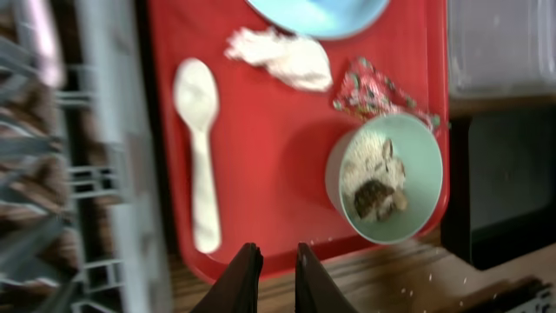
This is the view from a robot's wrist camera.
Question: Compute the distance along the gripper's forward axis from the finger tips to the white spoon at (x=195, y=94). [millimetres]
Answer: 154 millimetres.

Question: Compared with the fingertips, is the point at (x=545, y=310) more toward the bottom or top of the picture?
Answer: Bottom.

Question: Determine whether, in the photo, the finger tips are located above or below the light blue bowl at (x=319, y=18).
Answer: Below.

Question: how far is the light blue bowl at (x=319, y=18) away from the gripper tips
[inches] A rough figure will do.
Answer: 9 inches.

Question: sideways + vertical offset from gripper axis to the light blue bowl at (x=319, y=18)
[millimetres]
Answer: 38 millimetres to the right, then 73 millimetres up.

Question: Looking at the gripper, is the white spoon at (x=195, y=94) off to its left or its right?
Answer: Left.

